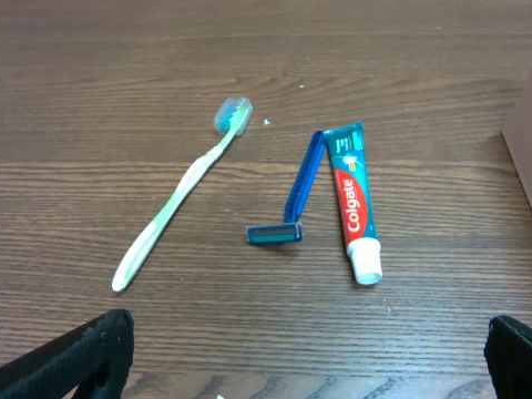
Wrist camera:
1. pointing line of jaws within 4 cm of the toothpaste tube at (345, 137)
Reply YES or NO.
YES
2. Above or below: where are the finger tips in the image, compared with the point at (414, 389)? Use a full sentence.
The finger tips appear above the point at (414, 389) in the image.
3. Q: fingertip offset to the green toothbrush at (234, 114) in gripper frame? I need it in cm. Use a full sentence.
In the tool frame, the green toothbrush is offset from the fingertips by 6.9 cm left, 0.2 cm up and 24.4 cm forward.
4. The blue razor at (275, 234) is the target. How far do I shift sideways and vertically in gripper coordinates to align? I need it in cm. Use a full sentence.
Aligning the claw with the blue razor at (275, 234) in gripper coordinates takes 2.5 cm left and 5.4 cm down.
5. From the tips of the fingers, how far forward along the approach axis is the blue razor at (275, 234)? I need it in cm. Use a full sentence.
Projected onto the approach axis, the distance from the fingertips to the blue razor at (275, 234) comes to 13.5 cm.
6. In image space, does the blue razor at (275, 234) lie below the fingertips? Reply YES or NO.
NO.
